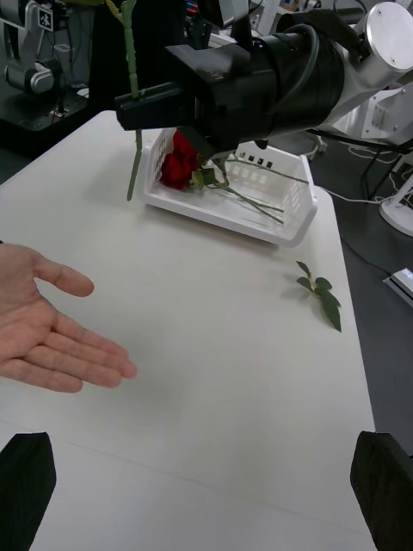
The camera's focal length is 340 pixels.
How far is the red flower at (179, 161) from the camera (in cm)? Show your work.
Physical span ≈ 7.5 cm
Edge pixels: (166, 156), (197, 168)
Span in the image = √((197 - 166)² + (168 - 156)²) = 33 px
Distance from the camera = focal length × physical span / span in the image = 340 × 7.5 / 33 = 77.3 cm
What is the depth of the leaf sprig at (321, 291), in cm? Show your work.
Physical span ≈ 14.0 cm
Edge pixels: (297, 262), (339, 313)
Span in the image = √((339 - 297)² + (313 - 262)²) = 66 px
Distance from the camera = focal length × physical span / span in the image = 340 × 14.0 / 66 = 72.1 cm
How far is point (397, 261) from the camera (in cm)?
239.8
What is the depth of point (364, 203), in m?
2.909
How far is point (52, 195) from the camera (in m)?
0.651
